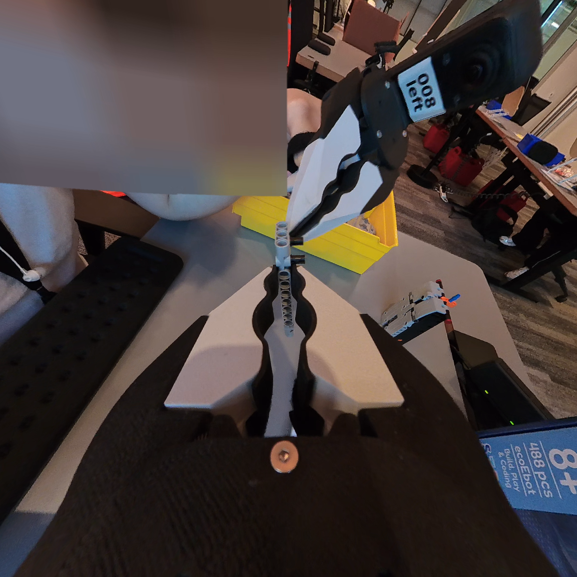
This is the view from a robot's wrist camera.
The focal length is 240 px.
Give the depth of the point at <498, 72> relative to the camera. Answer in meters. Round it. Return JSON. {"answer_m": 0.15}
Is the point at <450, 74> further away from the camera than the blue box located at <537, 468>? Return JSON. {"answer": false}
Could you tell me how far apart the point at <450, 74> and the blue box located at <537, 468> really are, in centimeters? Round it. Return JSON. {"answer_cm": 33}
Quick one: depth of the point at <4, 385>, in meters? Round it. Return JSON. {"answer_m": 0.22}
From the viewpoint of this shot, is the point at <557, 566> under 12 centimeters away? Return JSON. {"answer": false}
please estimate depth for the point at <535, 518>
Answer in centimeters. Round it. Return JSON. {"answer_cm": 21}
